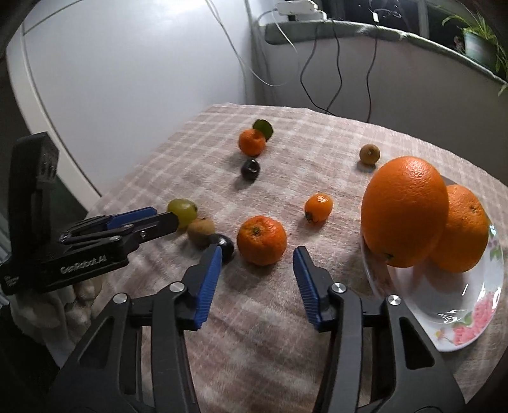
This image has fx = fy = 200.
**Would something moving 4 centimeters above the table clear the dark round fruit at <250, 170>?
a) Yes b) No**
a

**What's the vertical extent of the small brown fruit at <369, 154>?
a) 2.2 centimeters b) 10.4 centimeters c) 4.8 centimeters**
a

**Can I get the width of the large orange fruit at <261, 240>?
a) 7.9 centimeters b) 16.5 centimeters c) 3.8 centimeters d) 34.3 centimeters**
c

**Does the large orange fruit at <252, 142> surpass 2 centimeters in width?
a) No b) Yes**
b

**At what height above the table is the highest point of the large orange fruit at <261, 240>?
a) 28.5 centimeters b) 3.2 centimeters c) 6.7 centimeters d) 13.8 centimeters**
b

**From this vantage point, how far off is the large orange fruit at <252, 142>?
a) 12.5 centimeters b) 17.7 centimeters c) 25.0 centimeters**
c

